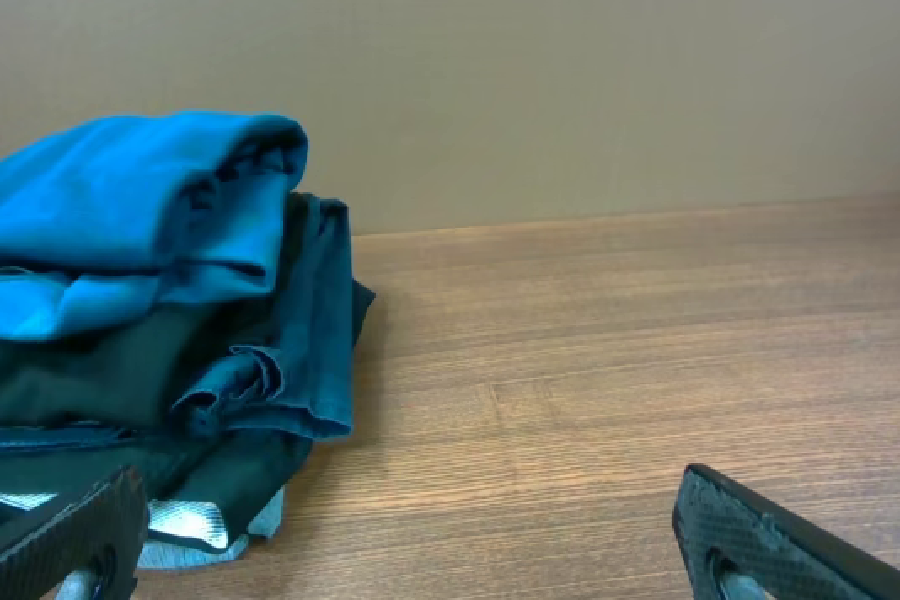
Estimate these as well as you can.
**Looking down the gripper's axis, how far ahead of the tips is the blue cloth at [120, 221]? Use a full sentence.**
Along where the gripper points, the separation between its tips and the blue cloth at [120, 221] is 193 millimeters.

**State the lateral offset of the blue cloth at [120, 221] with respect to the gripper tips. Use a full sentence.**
Lining my fingers up with the blue cloth at [120, 221] takes a sideways move of 149 millimeters to the left.

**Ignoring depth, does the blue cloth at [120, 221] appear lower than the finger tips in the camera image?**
No.

